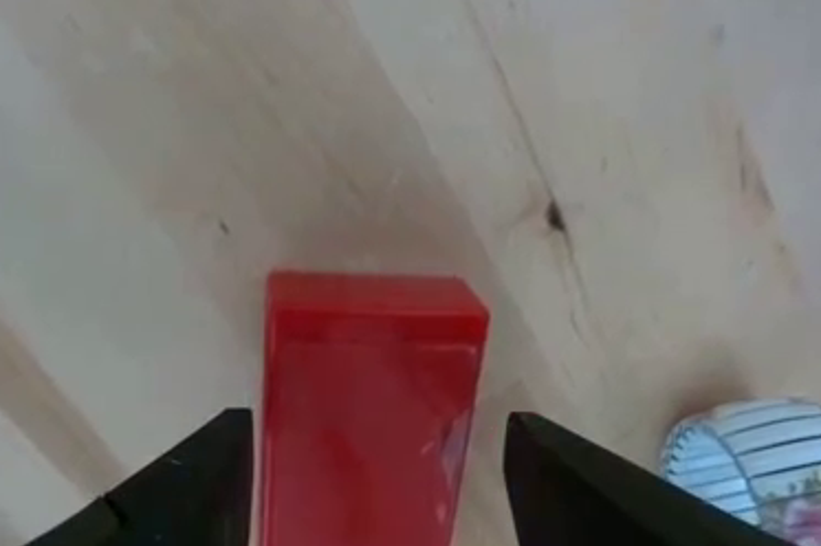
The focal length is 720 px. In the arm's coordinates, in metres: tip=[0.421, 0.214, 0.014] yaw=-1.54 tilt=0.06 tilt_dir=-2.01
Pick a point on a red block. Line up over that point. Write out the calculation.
Red block: at (366, 441)
Spot straight below the gripper: (378, 420)
Gap right in the image ≈ -0.002 m
Gap up in the image ≈ -0.004 m
Image right, in the arm's axes = (cos(yaw), sin(yaw)) = (cos(-1.54), sin(-1.54)) = (0.031, -1.000)
Image up, in the arm's axes = (-sin(yaw), cos(yaw)) = (1.000, 0.031)
Move = gap right * image right + gap up * image up = -0.002 * (0.031, -1.000) + (-0.004) * (1.000, 0.031) = (-0.004, 0.002) m
New position = tip + move = (0.421, 0.214) + (-0.004, 0.002) = (0.417, 0.216) m
Length of the move = sqrt((-0.004)^2 + 0.002^2) = 0.004 m
Already lined up (within 0.02 m)? 0.004 < 0.02, so yes
